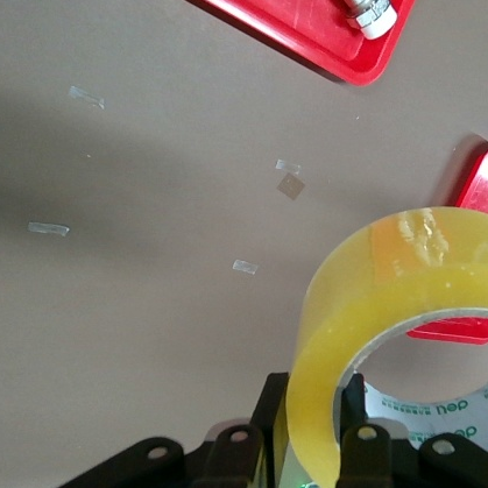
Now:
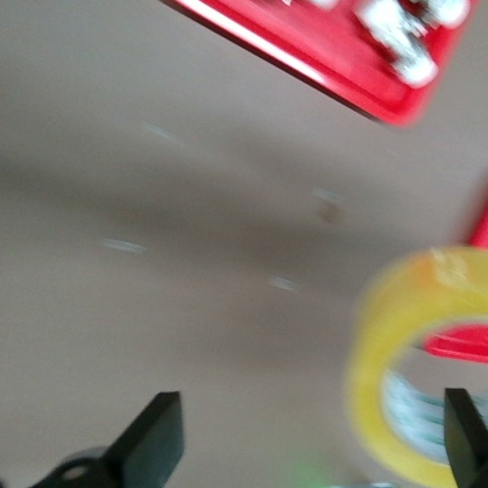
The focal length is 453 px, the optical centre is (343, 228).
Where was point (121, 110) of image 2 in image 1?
[34, 67]
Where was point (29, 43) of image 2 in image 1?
out of view
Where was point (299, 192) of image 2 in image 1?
[256, 163]
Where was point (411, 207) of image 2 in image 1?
[382, 179]
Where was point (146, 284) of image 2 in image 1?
[83, 271]
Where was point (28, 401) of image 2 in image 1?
out of view
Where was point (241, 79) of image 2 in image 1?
[179, 33]
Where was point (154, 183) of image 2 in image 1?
[83, 154]
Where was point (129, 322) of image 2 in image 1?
[68, 313]
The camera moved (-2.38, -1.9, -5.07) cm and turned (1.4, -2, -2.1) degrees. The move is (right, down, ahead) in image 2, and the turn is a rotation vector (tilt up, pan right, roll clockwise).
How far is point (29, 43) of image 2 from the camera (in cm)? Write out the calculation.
Same point in image 1: out of view, so can't triangulate
Depth: about 38.1 cm
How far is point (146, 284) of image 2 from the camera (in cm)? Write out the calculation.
Same point in image 1: (83, 271)
Lens distortion: small
Corrected for the turn = (83, 271) rotated by (-1.4, 2, 2.1) degrees = (101, 272)
Parallax in x = 101 - 146 = -45 px
Pixels from centre = 101 - 343 = -242 px
Depth = (focal length * move right - pixels from centre * move ahead) / parallax = (453 * (-2.38) - (-242) * (-5.07)) / (-45) = (-1078.14 - 1226.94) / (-45) = -2305.08 / (-45) = 51.2 cm
